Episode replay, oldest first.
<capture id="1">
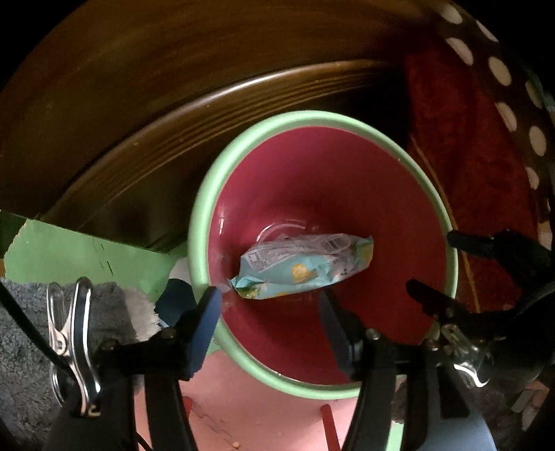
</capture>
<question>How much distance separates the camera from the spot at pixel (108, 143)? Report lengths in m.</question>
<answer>approximately 0.086 m</answer>
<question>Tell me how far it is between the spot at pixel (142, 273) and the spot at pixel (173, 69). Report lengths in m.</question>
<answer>approximately 0.377 m</answer>
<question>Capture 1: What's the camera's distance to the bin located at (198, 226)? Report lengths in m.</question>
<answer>approximately 0.122 m</answer>
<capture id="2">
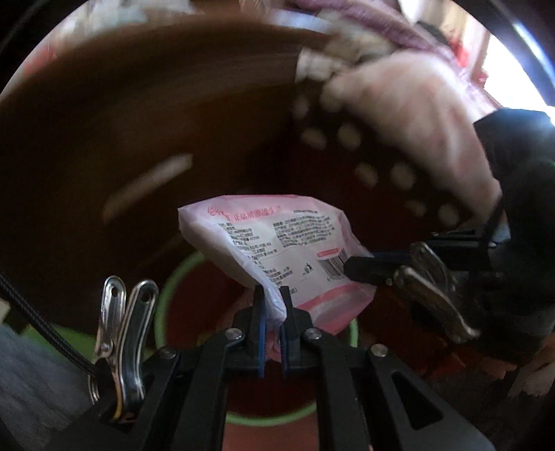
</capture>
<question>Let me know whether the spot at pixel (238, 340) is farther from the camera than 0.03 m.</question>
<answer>yes</answer>
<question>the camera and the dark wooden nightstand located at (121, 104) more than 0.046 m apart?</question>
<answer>yes</answer>
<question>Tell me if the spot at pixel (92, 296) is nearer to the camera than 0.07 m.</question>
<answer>no</answer>
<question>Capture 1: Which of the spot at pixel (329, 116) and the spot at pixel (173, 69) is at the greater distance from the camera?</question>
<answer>the spot at pixel (329, 116)</answer>
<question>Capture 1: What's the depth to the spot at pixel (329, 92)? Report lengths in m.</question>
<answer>approximately 0.163 m</answer>
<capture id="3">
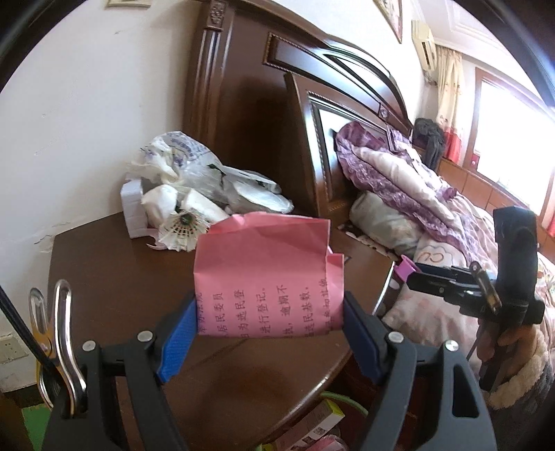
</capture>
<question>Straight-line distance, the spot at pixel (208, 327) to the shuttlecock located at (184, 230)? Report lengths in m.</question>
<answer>approximately 0.196 m</answer>
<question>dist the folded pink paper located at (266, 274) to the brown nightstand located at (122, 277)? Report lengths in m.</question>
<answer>approximately 0.197 m</answer>
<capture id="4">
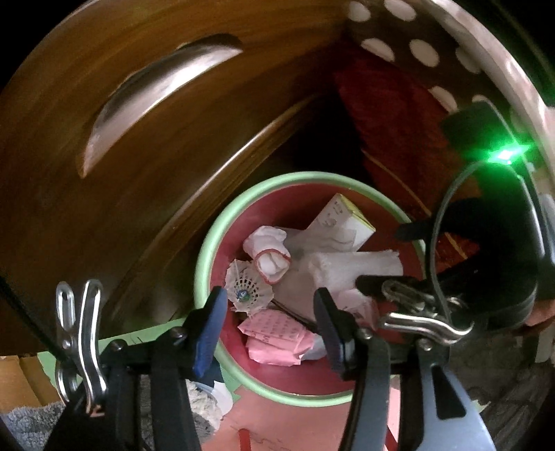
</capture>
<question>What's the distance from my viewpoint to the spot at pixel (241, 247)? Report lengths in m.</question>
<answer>approximately 0.227 m</answer>
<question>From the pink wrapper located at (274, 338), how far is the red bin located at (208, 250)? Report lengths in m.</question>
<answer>approximately 0.106 m</answer>
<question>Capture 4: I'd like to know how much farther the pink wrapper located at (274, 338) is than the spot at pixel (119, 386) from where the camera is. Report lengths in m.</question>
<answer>approximately 0.145 m</answer>
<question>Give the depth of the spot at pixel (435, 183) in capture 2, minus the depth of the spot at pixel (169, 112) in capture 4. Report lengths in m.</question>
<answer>0.084 m</answer>
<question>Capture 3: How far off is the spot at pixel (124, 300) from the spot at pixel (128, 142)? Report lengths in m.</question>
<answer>approximately 0.272 m</answer>
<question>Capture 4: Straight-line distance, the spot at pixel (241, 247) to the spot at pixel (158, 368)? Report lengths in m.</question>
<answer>approximately 0.177 m</answer>
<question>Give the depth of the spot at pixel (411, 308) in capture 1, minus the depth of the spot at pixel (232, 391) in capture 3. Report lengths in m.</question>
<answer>0.042 m</answer>
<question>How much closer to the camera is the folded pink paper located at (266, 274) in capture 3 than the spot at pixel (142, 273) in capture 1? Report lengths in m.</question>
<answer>0.249 m</answer>
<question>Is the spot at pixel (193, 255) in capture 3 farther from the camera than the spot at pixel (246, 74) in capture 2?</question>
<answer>yes</answer>
